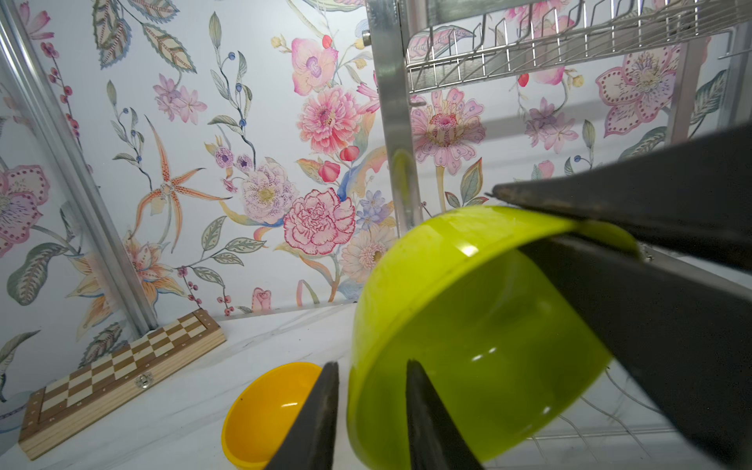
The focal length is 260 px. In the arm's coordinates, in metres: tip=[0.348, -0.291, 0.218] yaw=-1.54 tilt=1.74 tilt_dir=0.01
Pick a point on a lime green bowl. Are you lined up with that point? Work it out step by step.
Lime green bowl: at (536, 361)
Where the gripper would land if lowered vertically: (370, 381)
Gap right in the image ≈ 0.080 m
Gap up in the image ≈ 0.033 m
Image right, in the arm's axes = (cos(yaw), sin(yaw)) = (cos(-1.54), sin(-1.54)) = (0.031, -1.000)
Image up, in the arm's axes = (-sin(yaw), cos(yaw)) = (1.000, 0.031)
Move = gap right * image right + gap up * image up = 0.080 * (0.031, -1.000) + 0.033 * (1.000, 0.031) = (0.035, -0.079) m
Goal = tip + move = (0.348, -0.291) + (0.035, -0.079) = (0.383, -0.370) m
Distance to move = sqrt(0.035^2 + (-0.079)^2) = 0.086 m
Lined up (within 0.02 m)? 0.086 >= 0.02, so no
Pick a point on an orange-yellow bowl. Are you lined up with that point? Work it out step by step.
Orange-yellow bowl: at (264, 410)
Where the gripper would land if lowered vertically: (370, 381)
Gap right in the image ≈ -0.151 m
Gap up in the image ≈ 0.163 m (as if seen from straight overhead; perspective puts the point's pixel below the landing spot)
Image right, in the arm's axes = (cos(yaw), sin(yaw)) = (cos(-1.54), sin(-1.54)) = (0.031, -1.000)
Image up, in the arm's axes = (-sin(yaw), cos(yaw)) = (1.000, 0.031)
Move = gap right * image right + gap up * image up = -0.151 * (0.031, -1.000) + 0.163 * (1.000, 0.031) = (0.158, 0.156) m
Goal = tip + move = (0.348, -0.291) + (0.158, 0.156) = (0.506, -0.135) m
Distance to move = sqrt(0.158^2 + 0.156^2) = 0.222 m
Lined up (within 0.02 m)? 0.222 >= 0.02, so no
